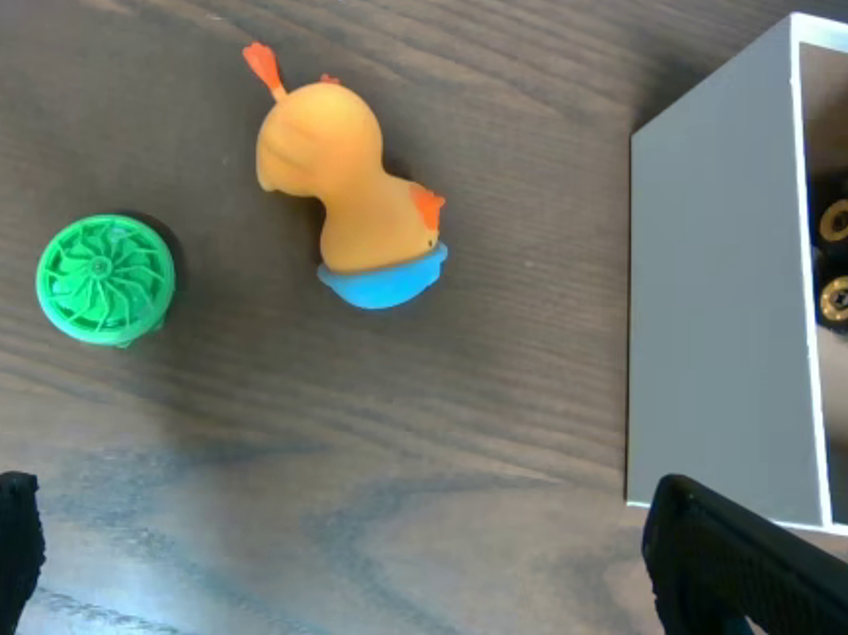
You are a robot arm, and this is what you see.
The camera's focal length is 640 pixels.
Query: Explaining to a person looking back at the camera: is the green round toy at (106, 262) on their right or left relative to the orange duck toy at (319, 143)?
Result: right
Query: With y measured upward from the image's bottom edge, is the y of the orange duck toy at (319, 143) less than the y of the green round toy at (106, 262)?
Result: no
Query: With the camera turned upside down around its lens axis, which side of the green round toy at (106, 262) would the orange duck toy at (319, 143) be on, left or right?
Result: left
